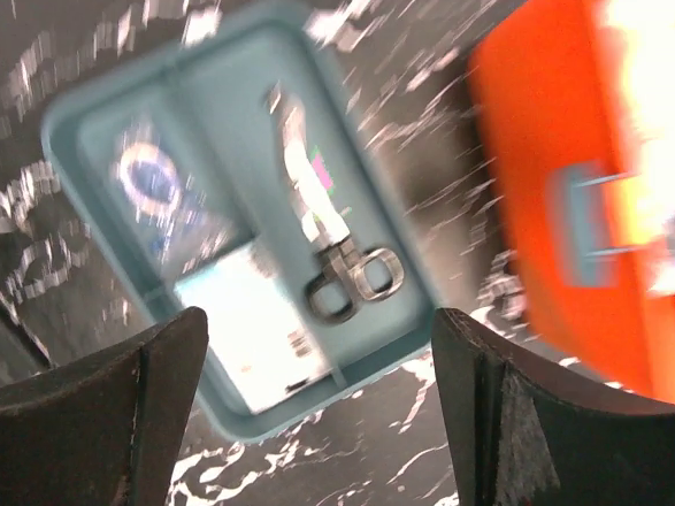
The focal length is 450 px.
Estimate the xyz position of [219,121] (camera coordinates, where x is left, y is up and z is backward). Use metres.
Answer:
(0.070, 0.078, -0.270)

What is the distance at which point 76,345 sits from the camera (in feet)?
0.905

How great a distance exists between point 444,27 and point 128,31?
188 mm

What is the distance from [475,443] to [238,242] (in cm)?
20.5

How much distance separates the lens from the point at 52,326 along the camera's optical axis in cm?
27.3

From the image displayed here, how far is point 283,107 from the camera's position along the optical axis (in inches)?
10.71

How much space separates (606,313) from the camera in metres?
0.215

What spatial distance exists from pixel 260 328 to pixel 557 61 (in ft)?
0.703

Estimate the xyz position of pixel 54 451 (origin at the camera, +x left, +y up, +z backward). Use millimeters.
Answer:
(42, -30, -67)

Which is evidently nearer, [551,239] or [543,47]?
[543,47]

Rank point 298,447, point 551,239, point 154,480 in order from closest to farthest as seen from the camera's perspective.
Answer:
1. point 154,480
2. point 551,239
3. point 298,447

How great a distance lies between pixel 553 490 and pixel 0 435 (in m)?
0.078

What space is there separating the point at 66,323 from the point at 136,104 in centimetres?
13.8

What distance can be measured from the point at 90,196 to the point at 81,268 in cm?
4.7

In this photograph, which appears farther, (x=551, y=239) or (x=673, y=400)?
(x=551, y=239)

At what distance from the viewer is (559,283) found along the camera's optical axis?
25.2 cm

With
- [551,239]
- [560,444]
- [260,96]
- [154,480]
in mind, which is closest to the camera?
[560,444]

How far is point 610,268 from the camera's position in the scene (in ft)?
0.606

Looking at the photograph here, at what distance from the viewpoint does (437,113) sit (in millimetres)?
288

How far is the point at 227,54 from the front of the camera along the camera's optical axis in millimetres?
267

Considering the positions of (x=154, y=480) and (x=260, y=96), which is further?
(x=260, y=96)

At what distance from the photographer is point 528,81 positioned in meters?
0.228

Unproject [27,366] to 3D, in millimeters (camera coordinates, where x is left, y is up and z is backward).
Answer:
(192, -70, -277)
